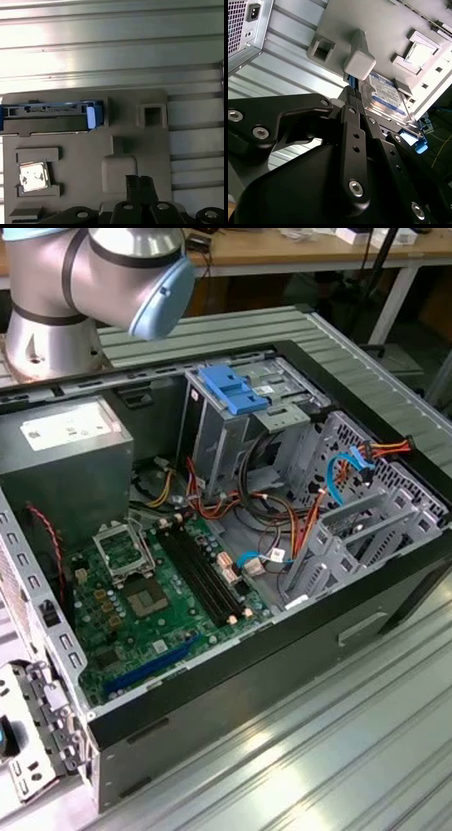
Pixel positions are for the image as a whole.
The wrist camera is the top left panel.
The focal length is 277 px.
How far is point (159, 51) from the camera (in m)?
0.377
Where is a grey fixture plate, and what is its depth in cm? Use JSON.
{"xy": [131, 135], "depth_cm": 36.3}
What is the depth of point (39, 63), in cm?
37.2
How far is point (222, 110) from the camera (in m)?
0.375
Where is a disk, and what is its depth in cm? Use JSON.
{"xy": [31, 115], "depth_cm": 21.4}
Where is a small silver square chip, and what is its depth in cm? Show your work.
Location: (33, 177)
Edges: (19, 179), (47, 174)
Apparent size = sqrt((47 - 19)^2 + (179 - 174)^2) = 28 px
True size ≈ 3.5 cm
Depth = focal length * true size / apparent size = 277 * 3.5 / 28 = 34.6 cm
